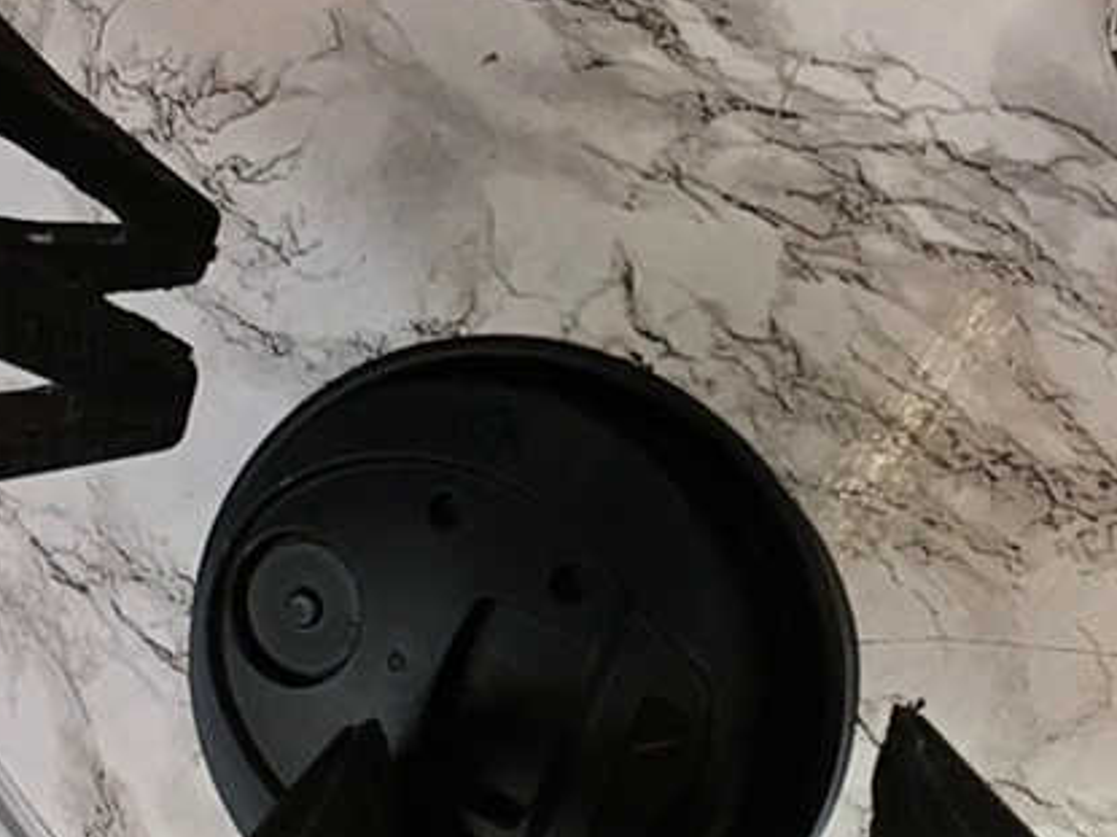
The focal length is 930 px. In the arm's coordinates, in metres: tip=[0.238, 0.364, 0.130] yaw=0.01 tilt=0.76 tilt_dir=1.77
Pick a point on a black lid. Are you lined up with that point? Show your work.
Black lid: at (499, 550)
Spot straight below the gripper: (634, 772)
Gap right in the image ~ -0.015 m
Gap up in the image ~ 0.025 m
Image right, in the arm's axes = (cos(yaw), sin(yaw)) = (cos(0.01), sin(0.01)) = (1.000, 0.010)
Image up, in the arm's axes = (-sin(yaw), cos(yaw)) = (-0.010, 1.000)
Move = gap right * image right + gap up * image up = -0.015 * (1.000, 0.010) + 0.025 * (-0.010, 1.000) = (-0.015, 0.025) m
Goal = tip + move = (0.238, 0.364) + (-0.015, 0.025) = (0.223, 0.389) m
Length of the move = sqrt((-0.015)**2 + 0.025**2) = 0.029 m
Lined up (within 0.02 m)? 0.029 >= 0.02, so no
